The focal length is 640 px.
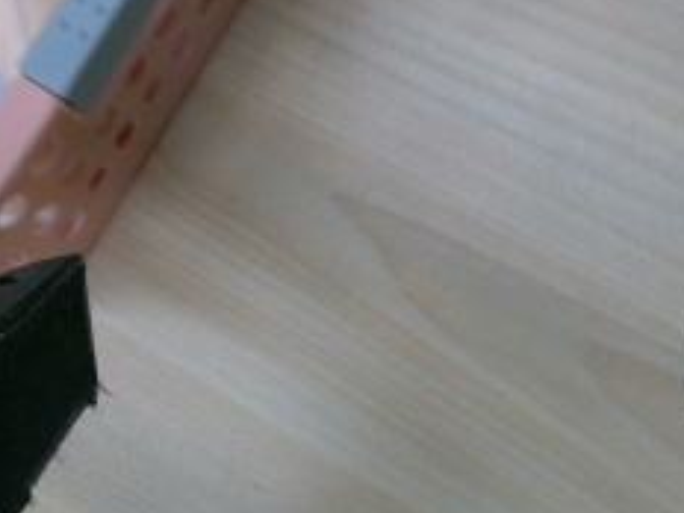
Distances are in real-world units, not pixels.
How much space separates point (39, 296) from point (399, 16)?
6.20 inches

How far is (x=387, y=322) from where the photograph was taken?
0.193 metres

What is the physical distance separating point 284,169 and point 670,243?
117 millimetres

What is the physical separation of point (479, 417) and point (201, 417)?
0.271 ft

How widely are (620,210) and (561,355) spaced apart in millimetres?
46

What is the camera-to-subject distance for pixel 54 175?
156 millimetres

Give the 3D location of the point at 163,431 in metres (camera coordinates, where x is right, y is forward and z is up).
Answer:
(-0.054, 0.195, -0.053)

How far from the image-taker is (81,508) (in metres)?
0.195

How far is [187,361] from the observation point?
197 mm

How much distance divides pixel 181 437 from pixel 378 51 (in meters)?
0.134

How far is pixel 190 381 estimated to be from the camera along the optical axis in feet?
0.643

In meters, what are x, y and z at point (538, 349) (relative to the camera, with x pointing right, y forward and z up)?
(0.057, 0.189, -0.027)

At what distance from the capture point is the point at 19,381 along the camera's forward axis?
0.072 m

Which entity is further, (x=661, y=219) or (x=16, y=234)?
(x=661, y=219)

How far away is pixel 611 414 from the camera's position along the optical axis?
0.186 meters

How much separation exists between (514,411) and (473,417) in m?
0.012

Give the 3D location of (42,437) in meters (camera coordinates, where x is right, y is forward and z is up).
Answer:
(-0.036, 0.077, -0.022)

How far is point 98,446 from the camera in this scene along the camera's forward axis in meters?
0.196

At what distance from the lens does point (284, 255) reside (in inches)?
7.76

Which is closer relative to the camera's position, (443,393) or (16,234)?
(16,234)

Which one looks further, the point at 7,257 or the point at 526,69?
the point at 526,69
